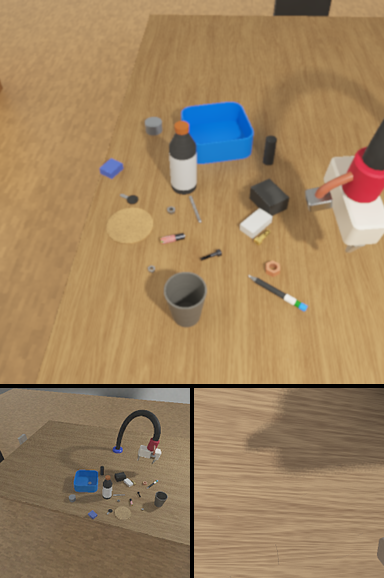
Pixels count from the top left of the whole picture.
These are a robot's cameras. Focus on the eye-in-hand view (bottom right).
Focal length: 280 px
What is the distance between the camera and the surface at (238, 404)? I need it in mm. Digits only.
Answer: 195
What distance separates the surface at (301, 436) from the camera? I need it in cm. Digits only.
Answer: 22
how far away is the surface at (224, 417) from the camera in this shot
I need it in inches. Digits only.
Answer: 8
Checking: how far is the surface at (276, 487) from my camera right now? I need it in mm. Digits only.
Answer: 231
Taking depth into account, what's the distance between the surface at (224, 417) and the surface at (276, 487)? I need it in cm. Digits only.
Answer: 7
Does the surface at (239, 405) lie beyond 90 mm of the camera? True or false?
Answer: True.
